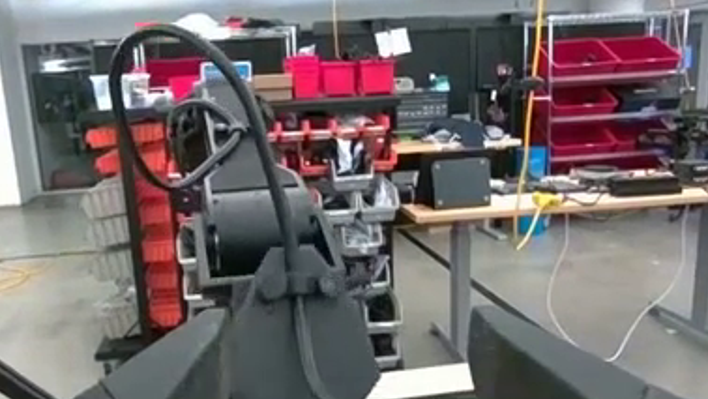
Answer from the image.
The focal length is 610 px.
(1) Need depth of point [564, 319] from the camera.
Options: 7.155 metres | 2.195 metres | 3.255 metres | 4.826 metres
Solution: 3.255 metres
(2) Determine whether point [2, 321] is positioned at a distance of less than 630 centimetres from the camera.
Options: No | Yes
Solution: Yes
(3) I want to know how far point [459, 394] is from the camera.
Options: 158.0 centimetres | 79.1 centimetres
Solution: 79.1 centimetres
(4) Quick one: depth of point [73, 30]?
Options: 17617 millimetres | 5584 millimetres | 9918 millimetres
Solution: 5584 millimetres
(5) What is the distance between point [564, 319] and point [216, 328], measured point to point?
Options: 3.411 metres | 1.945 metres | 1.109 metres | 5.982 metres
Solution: 3.411 metres
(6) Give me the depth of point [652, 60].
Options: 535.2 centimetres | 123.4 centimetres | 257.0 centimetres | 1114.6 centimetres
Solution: 535.2 centimetres
